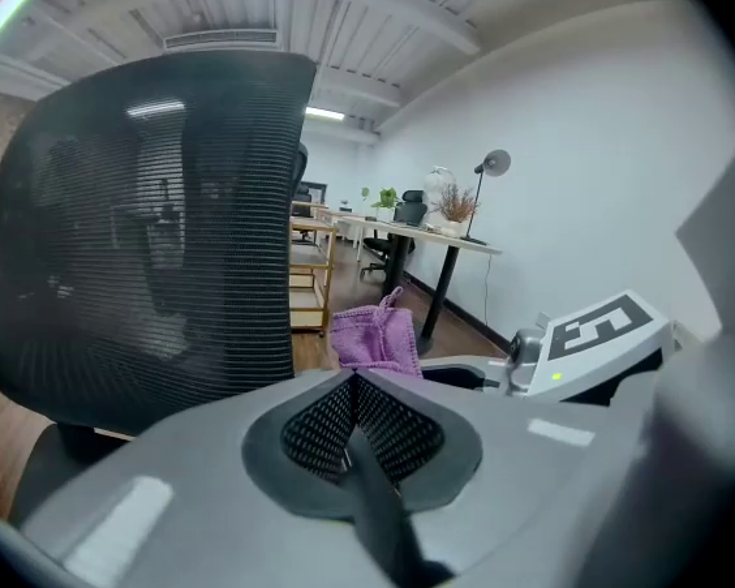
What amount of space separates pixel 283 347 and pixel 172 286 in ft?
0.299

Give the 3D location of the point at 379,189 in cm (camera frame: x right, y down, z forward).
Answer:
(25.8, -195.4, 340.0)

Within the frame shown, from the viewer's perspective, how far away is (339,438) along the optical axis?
3.30 inches

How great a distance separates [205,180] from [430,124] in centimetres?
298.3

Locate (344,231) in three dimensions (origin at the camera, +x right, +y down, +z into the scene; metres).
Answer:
(-0.546, -1.526, 4.606)

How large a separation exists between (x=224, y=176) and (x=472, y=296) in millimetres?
1936

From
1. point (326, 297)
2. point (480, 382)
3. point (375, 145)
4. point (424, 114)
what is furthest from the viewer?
point (375, 145)

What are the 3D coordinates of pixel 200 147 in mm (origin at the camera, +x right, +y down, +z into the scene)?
(-130, -112, 97)

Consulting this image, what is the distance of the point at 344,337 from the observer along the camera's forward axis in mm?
161

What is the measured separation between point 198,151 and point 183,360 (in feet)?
0.526

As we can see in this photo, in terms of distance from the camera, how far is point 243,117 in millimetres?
107

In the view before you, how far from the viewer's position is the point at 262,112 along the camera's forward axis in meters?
0.112

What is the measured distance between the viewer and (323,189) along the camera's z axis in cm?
418.9

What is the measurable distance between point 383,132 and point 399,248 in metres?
3.597

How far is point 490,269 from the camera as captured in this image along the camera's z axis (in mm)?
1534

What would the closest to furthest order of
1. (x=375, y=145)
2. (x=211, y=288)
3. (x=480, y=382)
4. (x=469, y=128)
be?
(x=211, y=288)
(x=480, y=382)
(x=469, y=128)
(x=375, y=145)

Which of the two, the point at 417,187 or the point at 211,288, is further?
the point at 417,187

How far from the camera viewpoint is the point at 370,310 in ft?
0.543

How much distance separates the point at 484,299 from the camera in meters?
1.601

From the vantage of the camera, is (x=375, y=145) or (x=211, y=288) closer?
(x=211, y=288)

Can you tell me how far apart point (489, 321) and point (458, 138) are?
187.1cm

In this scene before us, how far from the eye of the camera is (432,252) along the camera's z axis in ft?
7.312

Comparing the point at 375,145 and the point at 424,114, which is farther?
the point at 375,145
